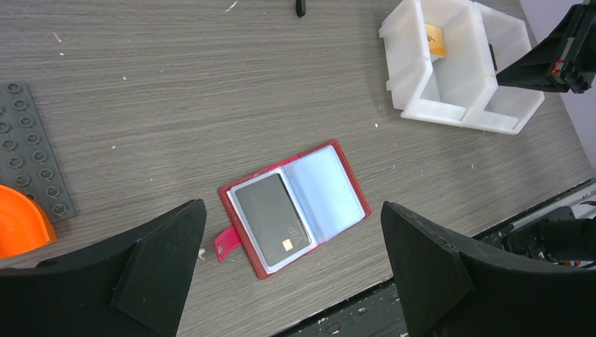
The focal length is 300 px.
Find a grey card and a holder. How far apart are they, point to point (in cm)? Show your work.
Grey card: pixel (273, 220), depth ≈ 31.8 cm
Holder: pixel (327, 190), depth ≈ 35.0 cm
Difference across the image ≈ 6.6 cm
Depth difference = 35.0 - 31.8 = 3.2 cm
Straight-line distance = √(difference across the image² + depth difference²) = √(6.6² + 3.2²) = 7.3 cm
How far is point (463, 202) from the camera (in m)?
0.45
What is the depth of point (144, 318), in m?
0.09
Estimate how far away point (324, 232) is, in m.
0.34
